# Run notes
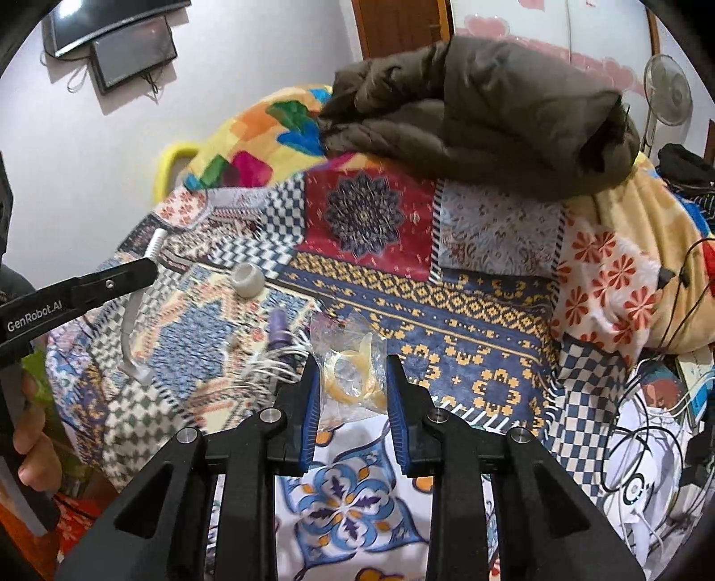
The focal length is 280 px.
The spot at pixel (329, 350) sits 12.2 cm from the camera.
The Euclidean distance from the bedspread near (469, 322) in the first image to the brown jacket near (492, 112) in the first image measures 19.5 cm.
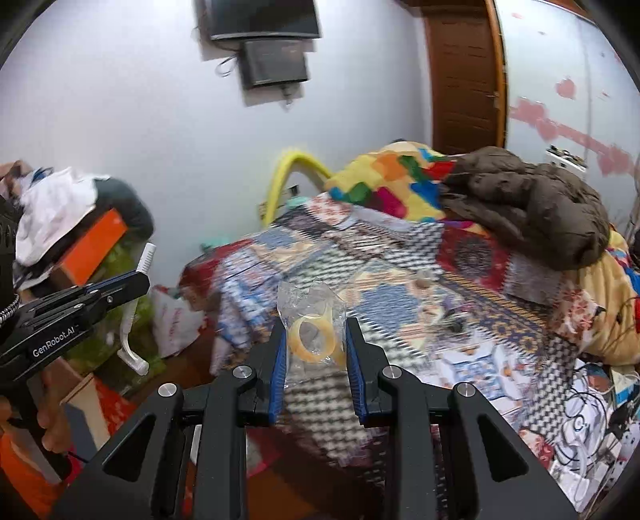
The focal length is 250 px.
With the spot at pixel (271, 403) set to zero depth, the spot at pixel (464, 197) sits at 57.5 cm.
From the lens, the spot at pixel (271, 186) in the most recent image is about 140.5 cm away.
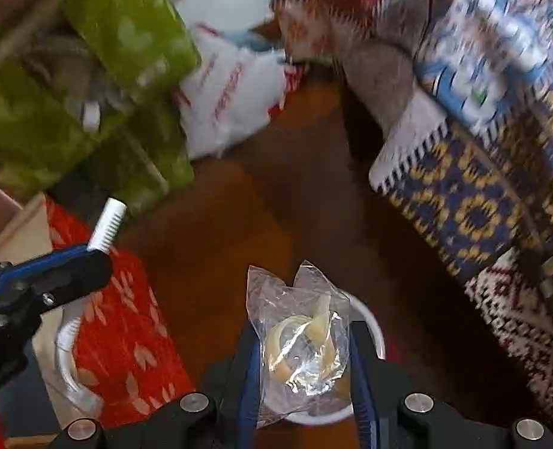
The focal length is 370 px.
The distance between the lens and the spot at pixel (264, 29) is 104.2 cm.
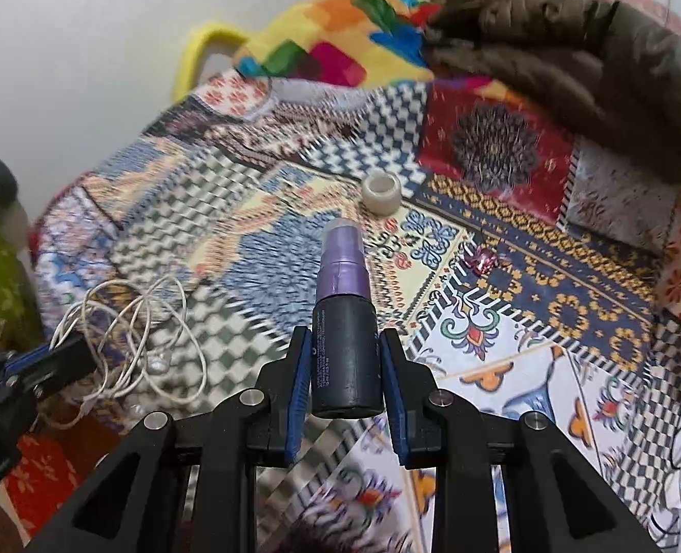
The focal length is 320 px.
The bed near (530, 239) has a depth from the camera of 25.7 cm.
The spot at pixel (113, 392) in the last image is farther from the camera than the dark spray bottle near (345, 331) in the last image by 11.5 cm.
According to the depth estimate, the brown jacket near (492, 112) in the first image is 18.1 cm from the camera.
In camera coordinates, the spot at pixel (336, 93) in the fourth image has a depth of 47.6 cm.
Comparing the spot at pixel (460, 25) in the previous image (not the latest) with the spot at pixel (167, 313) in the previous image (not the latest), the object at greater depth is the spot at pixel (167, 313) in the previous image (not the latest).
